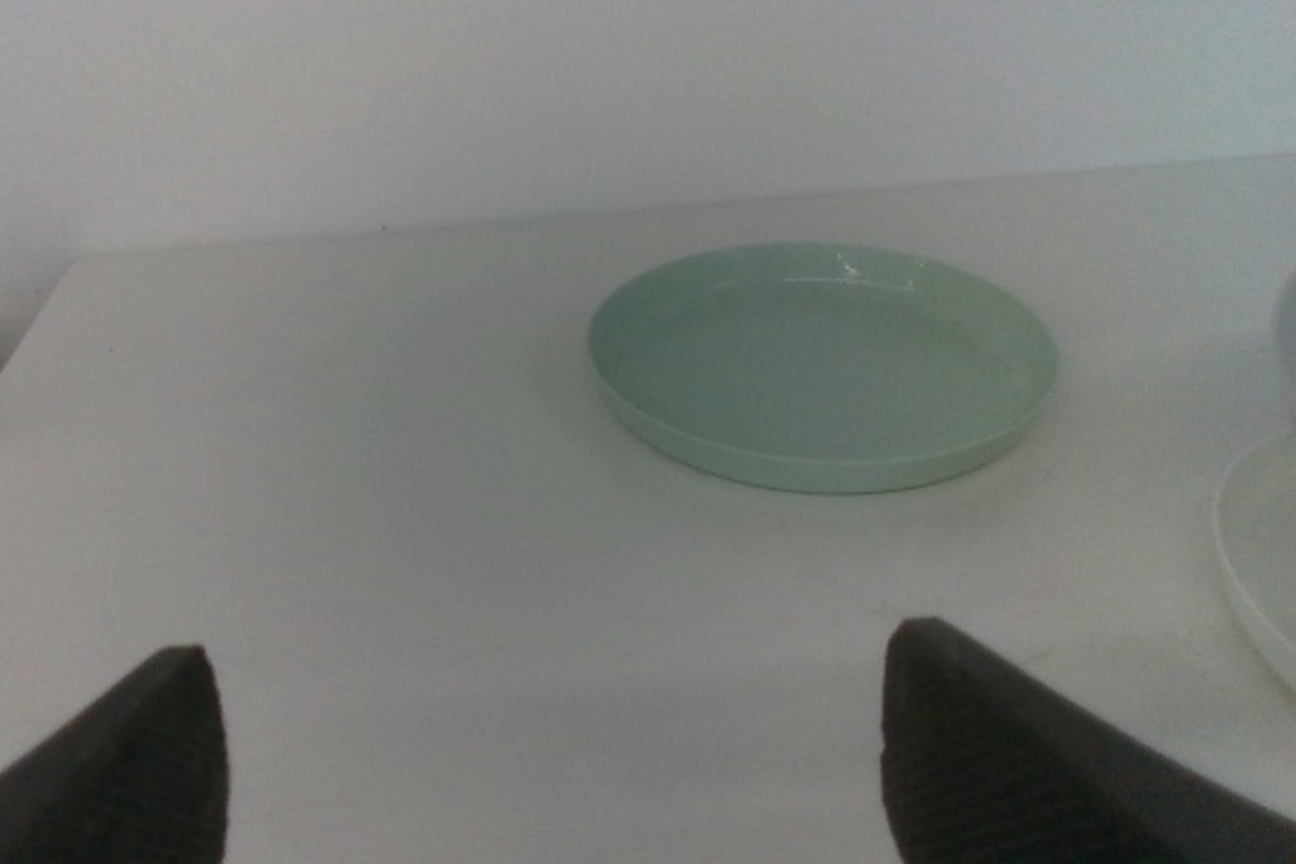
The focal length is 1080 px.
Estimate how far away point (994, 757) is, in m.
0.093
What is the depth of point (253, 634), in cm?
34.9
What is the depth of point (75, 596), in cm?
37.2
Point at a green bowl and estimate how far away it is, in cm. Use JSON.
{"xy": [819, 368], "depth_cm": 46.5}
